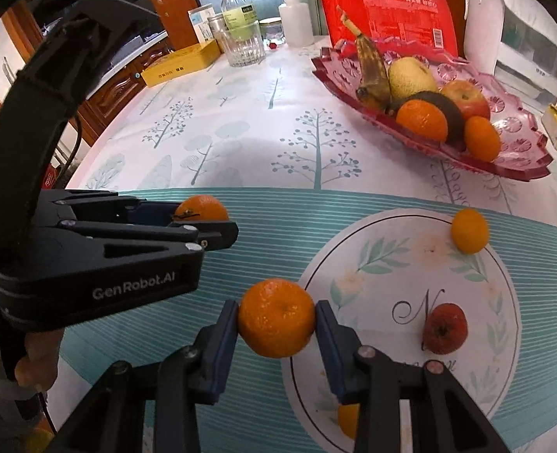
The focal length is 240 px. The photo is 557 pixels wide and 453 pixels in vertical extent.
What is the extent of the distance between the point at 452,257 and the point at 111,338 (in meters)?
0.311

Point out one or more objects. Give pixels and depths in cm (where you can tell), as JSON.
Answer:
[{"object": "pink fruit dish", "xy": [517, 132]}, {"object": "printed white circle", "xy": [404, 249], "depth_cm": 16.4}, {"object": "little red fruit", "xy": [445, 329], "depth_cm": 10.8}, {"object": "small orange", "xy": [469, 231], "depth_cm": 13.4}]

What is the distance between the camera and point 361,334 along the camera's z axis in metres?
0.140

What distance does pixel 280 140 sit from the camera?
9.67 inches

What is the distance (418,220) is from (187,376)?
0.191m

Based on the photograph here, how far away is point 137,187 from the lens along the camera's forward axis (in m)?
0.259

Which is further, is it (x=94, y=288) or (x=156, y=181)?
(x=156, y=181)

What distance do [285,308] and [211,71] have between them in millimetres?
496

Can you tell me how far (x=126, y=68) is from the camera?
1007 mm

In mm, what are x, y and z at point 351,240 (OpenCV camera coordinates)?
(56, 10, 176)

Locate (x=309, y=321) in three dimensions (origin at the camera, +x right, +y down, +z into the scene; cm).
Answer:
(1.5, 4.5, 10.7)

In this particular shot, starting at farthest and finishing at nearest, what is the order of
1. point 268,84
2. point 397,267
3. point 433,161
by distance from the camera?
1. point 268,84
2. point 433,161
3. point 397,267

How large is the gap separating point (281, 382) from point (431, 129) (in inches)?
8.40

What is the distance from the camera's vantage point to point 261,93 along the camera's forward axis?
1.013 feet

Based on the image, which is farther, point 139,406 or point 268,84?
point 268,84

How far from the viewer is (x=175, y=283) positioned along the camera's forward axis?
0.079 metres

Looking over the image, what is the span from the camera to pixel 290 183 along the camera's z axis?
0.213 m

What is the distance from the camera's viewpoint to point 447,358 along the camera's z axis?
4.58 inches
